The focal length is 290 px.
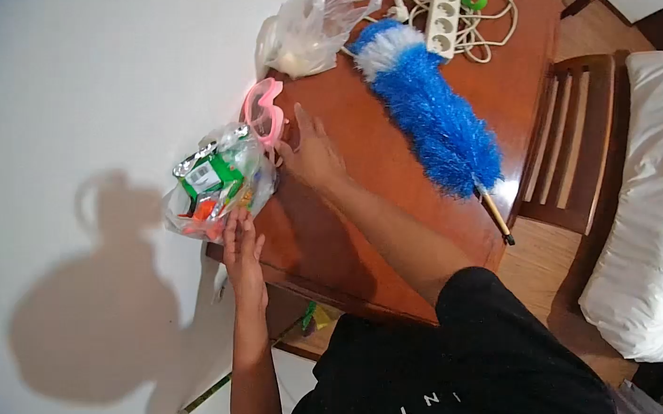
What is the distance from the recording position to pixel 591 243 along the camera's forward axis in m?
1.154

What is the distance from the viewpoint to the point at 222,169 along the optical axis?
427mm

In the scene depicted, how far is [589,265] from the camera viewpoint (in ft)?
3.696

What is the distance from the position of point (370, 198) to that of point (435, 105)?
229 mm

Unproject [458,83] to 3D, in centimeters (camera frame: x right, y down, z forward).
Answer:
(25.5, -26.4, 52.4)

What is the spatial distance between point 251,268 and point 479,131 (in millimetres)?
458

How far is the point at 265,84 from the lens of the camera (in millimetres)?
534

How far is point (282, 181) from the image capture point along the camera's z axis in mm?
569

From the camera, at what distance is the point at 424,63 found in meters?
0.462

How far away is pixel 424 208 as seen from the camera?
53.5cm

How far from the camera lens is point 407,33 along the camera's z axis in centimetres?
45.7

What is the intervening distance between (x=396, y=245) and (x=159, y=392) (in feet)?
1.793

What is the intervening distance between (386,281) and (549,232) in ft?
3.669

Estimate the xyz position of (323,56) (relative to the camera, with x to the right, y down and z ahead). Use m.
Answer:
(-0.018, -0.242, 0.422)

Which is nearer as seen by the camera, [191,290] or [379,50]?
[379,50]

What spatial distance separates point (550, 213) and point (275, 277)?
57.8cm

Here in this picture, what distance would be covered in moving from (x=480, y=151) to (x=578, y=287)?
1.411m

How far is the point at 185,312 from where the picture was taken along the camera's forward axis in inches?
21.03

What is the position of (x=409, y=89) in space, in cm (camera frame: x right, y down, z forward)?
(13.5, -21.3, 47.6)

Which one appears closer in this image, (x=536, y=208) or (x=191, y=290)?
(x=536, y=208)
